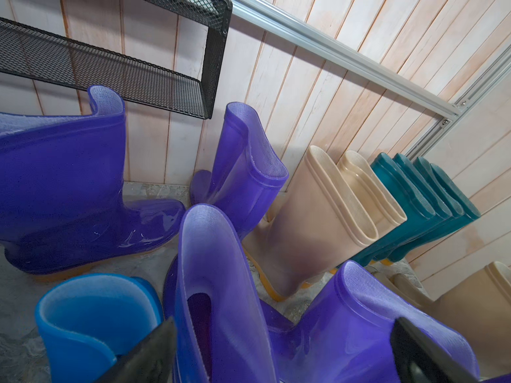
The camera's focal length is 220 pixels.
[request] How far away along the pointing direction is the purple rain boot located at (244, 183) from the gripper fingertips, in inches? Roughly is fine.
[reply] 8 in forward.
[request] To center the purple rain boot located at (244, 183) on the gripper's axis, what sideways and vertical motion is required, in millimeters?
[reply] 51 mm to the left; 22 mm down.
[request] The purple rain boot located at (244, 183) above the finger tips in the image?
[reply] Yes.
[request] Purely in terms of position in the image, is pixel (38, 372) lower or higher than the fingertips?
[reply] Lower.
